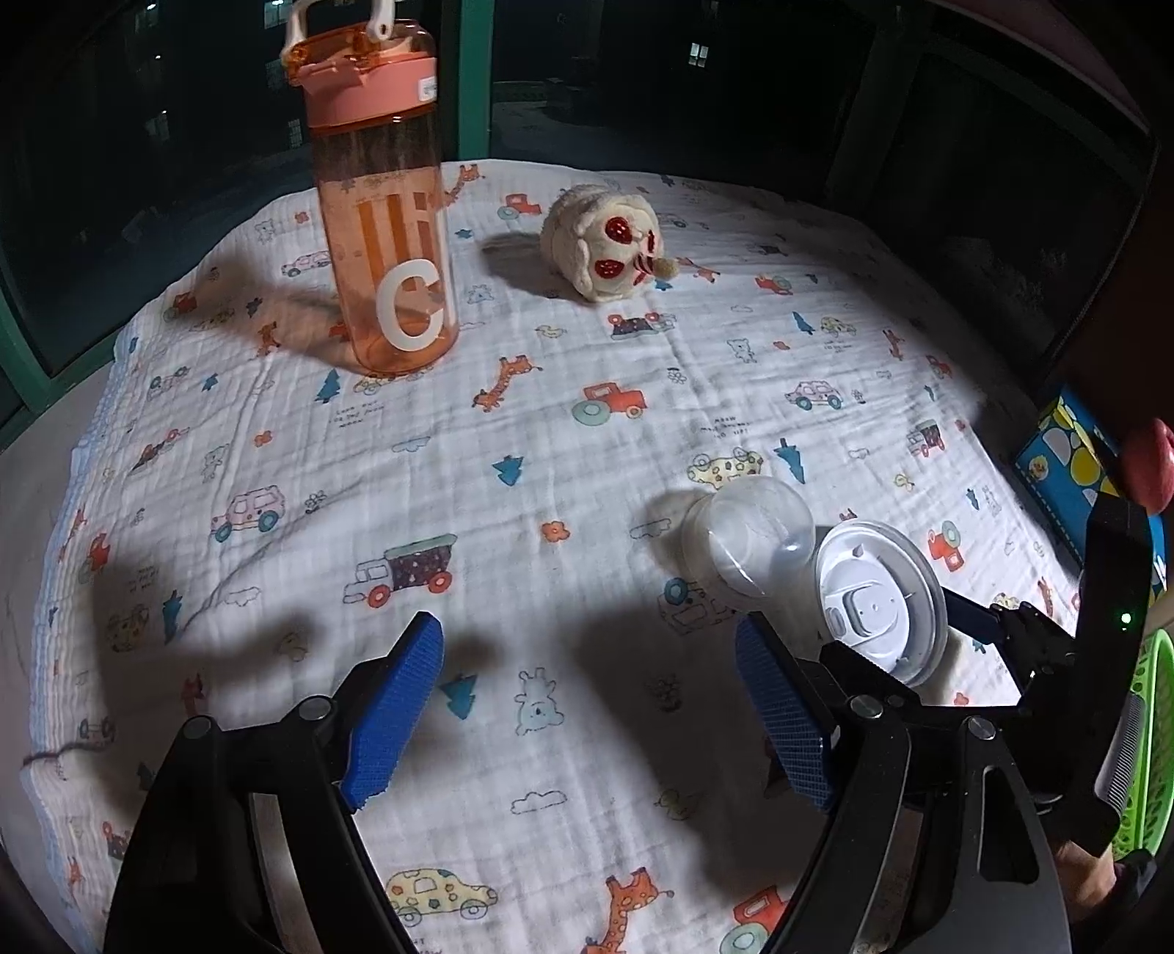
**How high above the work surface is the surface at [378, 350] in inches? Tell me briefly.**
Its height is 0.9 in.

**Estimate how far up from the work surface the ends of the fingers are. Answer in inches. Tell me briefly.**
The tips are 2.3 in up.

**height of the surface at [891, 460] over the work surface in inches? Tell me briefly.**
Its height is 0.0 in.

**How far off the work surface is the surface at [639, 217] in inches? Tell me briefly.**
It's 2.7 in up.

